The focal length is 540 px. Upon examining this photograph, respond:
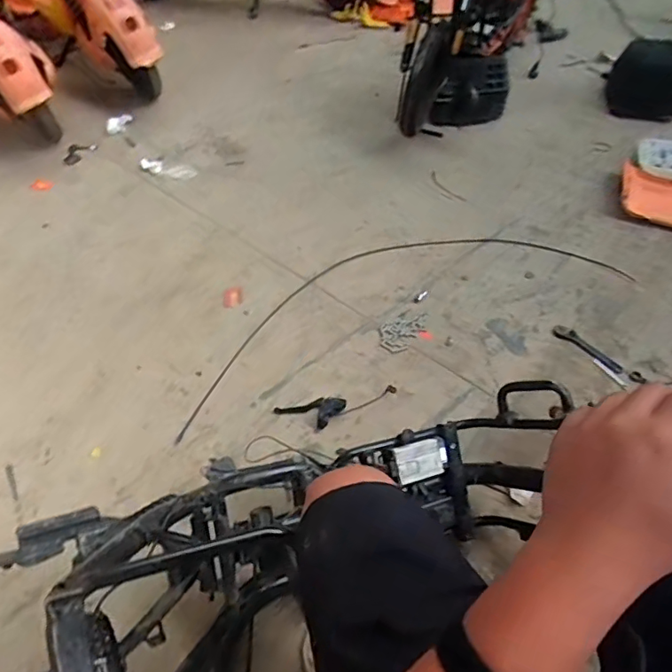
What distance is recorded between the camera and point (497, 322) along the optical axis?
1507mm

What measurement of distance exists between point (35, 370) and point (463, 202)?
144.6cm

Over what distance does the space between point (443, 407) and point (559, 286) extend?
615 millimetres

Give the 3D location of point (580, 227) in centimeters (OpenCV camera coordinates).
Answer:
(81.6, -36.3, 179.8)

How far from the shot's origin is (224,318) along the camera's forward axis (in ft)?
4.809

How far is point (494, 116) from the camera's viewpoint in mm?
2324

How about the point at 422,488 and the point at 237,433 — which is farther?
the point at 237,433

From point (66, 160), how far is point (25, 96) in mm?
228

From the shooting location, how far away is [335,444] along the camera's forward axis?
1208 mm

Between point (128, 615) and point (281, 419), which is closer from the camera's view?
point (128, 615)

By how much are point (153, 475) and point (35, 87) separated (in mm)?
1386

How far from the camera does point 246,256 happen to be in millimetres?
1602

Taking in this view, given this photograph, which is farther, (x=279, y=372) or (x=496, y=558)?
(x=279, y=372)

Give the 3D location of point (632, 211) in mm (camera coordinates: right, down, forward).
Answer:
(1009, -424, 1831)

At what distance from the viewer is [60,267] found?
5.163 ft

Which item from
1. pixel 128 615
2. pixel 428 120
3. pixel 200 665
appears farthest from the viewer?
pixel 428 120

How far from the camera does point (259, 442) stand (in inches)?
45.57

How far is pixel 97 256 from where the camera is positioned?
5.177 ft

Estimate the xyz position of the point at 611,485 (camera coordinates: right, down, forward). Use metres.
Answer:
(0.155, 0.084, 0.304)

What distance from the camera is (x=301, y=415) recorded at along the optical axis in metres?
1.267

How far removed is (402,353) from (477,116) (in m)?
1.346

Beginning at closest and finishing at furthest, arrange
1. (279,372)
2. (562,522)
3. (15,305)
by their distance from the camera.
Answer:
1. (562,522)
2. (279,372)
3. (15,305)

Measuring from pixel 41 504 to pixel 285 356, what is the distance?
0.633m
